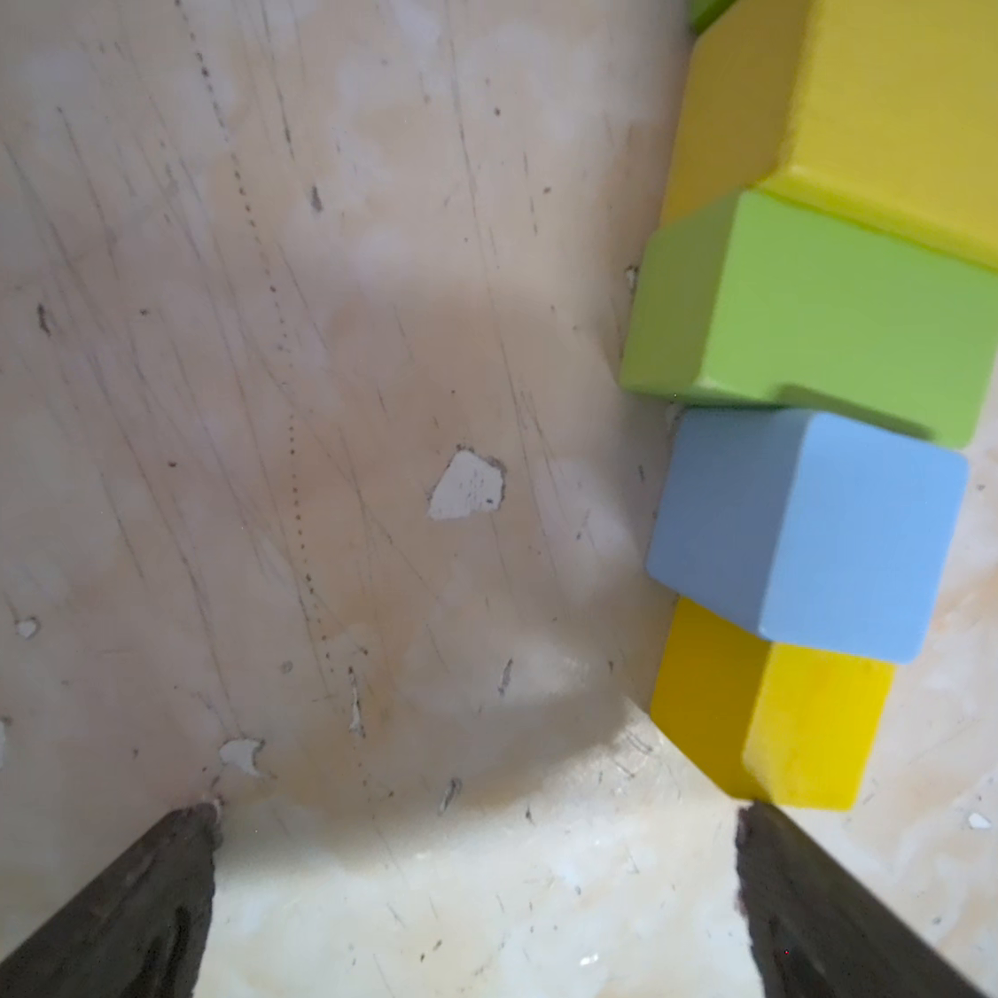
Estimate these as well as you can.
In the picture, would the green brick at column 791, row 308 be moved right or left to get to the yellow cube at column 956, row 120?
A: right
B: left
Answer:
A
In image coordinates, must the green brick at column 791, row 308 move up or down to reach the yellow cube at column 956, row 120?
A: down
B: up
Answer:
B
